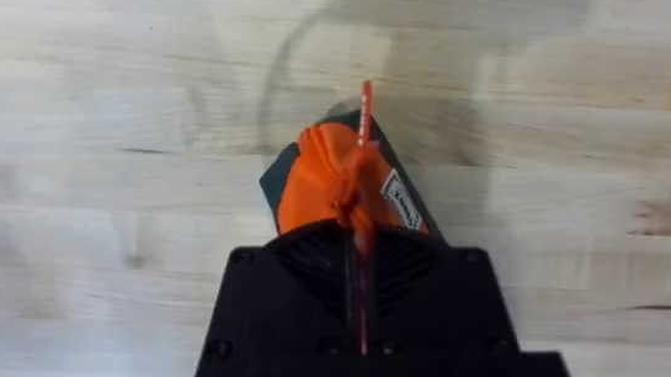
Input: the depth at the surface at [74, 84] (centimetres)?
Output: 31 centimetres
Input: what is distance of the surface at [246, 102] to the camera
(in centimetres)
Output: 31 centimetres
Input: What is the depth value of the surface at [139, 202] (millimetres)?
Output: 331 millimetres
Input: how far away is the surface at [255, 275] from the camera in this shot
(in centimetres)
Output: 16 centimetres
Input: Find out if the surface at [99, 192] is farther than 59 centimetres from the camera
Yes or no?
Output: no
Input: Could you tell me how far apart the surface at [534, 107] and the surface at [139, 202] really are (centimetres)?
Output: 29 centimetres
